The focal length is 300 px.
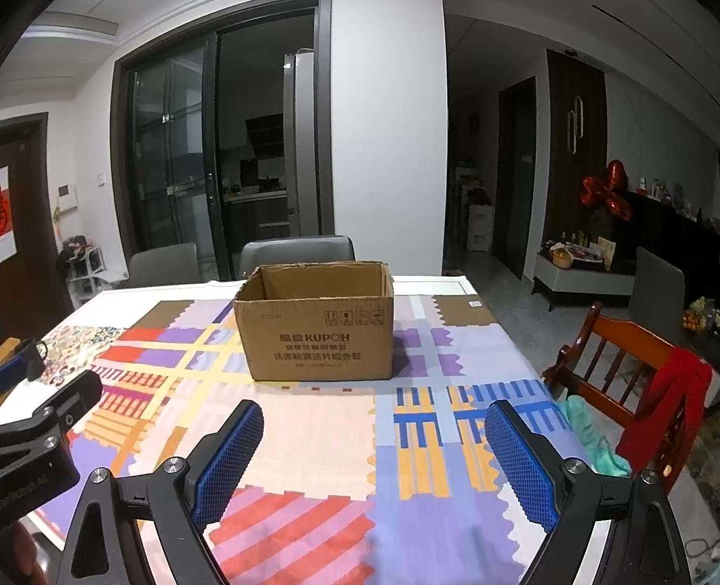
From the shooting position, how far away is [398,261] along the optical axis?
66.16 inches

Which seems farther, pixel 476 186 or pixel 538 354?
pixel 476 186

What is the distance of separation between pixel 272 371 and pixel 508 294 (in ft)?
8.220

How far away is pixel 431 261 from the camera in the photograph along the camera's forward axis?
1.671 meters

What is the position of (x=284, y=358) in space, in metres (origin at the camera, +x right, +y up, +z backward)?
(-0.119, -0.101, -0.451)

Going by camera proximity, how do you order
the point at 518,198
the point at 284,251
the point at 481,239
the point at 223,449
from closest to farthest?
the point at 223,449 < the point at 284,251 < the point at 518,198 < the point at 481,239

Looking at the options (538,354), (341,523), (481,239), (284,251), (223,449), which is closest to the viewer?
(223,449)

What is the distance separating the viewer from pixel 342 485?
29.9 cm

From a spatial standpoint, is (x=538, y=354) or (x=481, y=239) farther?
(x=481, y=239)

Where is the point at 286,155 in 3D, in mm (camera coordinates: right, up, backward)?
(-455, 854, -1694)

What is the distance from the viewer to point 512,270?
3.025m

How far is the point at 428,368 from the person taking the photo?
19.49 inches

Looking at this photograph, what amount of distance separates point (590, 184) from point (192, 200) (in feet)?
10.061

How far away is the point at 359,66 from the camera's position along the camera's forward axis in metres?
1.236

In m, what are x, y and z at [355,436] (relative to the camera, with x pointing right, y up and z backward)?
(-0.007, -0.191, -0.368)

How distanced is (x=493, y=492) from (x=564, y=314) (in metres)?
2.406

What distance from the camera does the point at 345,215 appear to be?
158.1 centimetres

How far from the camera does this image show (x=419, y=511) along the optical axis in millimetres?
261

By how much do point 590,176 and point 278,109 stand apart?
3427 mm

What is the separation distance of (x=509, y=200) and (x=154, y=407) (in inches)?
143.91

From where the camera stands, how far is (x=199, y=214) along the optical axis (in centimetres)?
172.6

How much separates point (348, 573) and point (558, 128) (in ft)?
9.502
